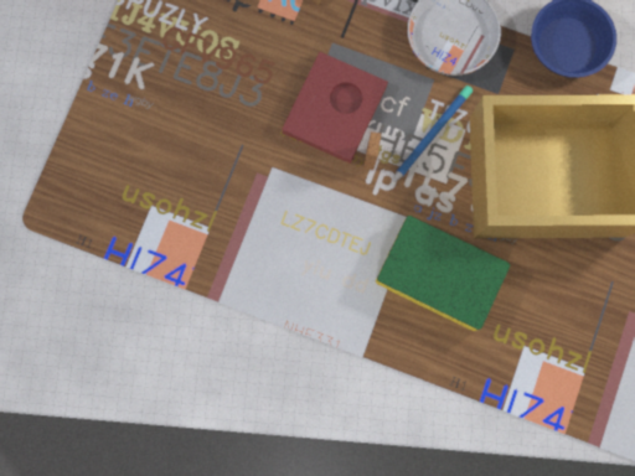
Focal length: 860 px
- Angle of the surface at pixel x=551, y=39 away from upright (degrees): 90
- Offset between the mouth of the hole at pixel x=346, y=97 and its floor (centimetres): 0.7
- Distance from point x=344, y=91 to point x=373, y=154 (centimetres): 8.9
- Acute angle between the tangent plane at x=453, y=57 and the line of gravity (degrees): 90
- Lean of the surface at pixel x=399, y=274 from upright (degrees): 90
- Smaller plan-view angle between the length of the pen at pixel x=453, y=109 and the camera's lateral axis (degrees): 51
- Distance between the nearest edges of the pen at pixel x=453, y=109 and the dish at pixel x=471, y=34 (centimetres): 1.1
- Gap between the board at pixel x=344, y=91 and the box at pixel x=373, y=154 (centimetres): 0.7
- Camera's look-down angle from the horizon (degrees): 80
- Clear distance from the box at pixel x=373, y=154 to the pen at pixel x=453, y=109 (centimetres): 1.9
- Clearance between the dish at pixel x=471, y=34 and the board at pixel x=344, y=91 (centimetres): 3.5
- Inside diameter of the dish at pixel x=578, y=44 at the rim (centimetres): 7.2
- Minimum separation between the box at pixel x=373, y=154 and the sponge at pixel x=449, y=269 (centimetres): 5.4
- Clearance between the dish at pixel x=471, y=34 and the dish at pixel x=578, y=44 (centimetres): 2.8
